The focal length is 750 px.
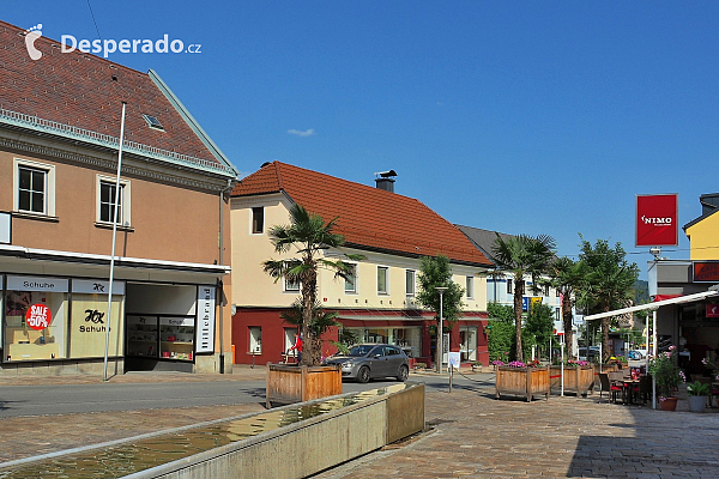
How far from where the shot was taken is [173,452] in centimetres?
786

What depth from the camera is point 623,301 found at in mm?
34938

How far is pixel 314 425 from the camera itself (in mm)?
10078

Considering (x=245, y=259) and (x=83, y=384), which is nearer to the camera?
(x=83, y=384)

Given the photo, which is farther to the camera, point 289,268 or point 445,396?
point 445,396

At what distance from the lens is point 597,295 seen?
110 feet

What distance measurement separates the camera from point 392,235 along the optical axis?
4347 cm

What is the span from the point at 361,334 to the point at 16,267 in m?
20.0

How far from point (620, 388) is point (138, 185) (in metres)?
17.2

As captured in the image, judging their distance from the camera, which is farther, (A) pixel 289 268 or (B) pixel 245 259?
(B) pixel 245 259

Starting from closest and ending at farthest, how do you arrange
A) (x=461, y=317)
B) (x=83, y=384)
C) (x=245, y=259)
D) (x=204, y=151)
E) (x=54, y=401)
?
1. (x=54, y=401)
2. (x=83, y=384)
3. (x=204, y=151)
4. (x=245, y=259)
5. (x=461, y=317)

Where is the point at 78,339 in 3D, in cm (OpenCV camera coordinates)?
(-908, 323, 2423)

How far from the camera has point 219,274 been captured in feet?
95.7

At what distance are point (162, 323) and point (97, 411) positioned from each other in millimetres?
14652

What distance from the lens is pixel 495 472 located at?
10.5 m

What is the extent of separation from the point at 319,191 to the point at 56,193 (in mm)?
19325

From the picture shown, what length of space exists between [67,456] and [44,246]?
17.3m

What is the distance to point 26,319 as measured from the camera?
22.6m

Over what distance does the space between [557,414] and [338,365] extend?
17.7 feet

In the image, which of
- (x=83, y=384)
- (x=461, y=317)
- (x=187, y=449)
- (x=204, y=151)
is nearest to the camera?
(x=187, y=449)

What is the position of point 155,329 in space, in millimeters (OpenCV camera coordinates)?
(-8113, 3593, 29797)

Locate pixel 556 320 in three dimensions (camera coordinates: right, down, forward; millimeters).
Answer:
(18684, 7667, 71125)

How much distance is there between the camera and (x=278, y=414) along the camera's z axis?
35.2 feet
